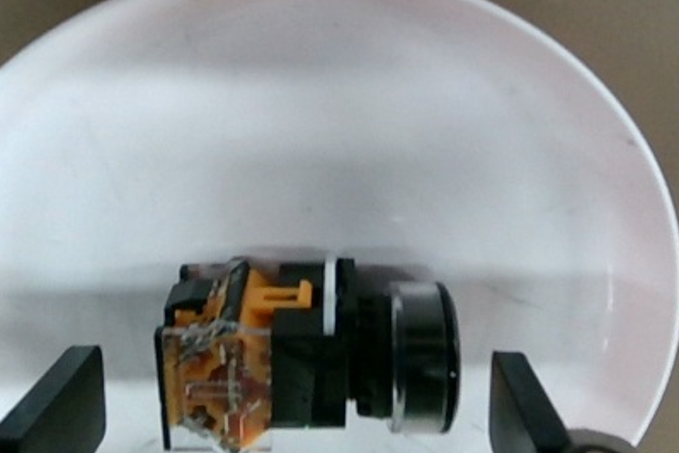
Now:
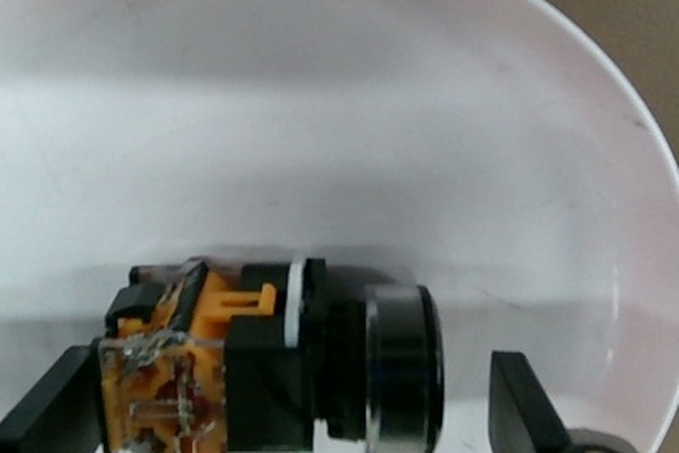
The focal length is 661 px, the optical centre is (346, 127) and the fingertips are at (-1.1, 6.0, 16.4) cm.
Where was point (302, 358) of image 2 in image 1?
[338, 345]
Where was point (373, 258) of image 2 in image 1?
[396, 257]
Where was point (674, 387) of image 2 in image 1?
[661, 374]
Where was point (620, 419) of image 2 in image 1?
[614, 403]
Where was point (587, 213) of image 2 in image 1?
[585, 219]
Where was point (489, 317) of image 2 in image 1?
[497, 310]
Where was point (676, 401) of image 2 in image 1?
[663, 386]
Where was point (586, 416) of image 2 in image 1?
[584, 402]
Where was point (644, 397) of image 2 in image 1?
[635, 383]
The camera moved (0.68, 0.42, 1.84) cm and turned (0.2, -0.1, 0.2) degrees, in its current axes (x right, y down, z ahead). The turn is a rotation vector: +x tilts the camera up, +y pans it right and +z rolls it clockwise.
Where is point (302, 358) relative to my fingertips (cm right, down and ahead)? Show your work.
In image 1: (338, 345)
Lens distortion: small
Without the rotation = (338, 345) rotated by (-0.2, 0.1, -0.2) degrees = (340, 348)
Disparity in x = 340 - 302 = 38 px
Pixels from centre = 340 - 346 = -6 px
Depth = (focal length × move right - pixels from centre × move ahead) / disparity = (661 × 0.68 - (-6) × 1.84) / 38 = (449.48 - (-11.04)) / 38 = 460.52 / 38 = 12.1 cm
Right of the camera = (x - centre x) × depth / focal length = (302 - 346) × 12.1 / 661 = -0.8 cm
Down from the camera = (y - centre y) × depth / focal length = (358 - 127) × 12.1 / 661 = 4.2 cm
From the fingertips = (right, down, depth) - fingertips = (-0.8, 4.2, 12.1) - (-1.1, 6.0, 16.4) = (0.3, -1.8, -4.3) cm
Between the fingers? no
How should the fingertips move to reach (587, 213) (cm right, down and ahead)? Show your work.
In image 1: (585, 219)
Lens distortion: small
Without the rotation = (585, 219) rotated by (-0.2, 0.1, -0.2) degrees = (587, 221)
Disparity in y = 221 - 213 = 8 px, too small to triangulate
Depth ≈ 14.6 cm
Right of the camera = (x - centre x) × depth / focal length = (587 - 346) × 14.6 / 661 = 5.3 cm
Down from the camera = (y - centre y) × depth / focal length = (213 - 127) × 14.6 / 661 = 1.9 cm
From the fingertips = (right, down, depth) - fingertips = (5.3, 1.9, 14.6) - (-1.1, 6.0, 16.4) = (6.4, -4.1, -1.8) cm
Between the fingers? no
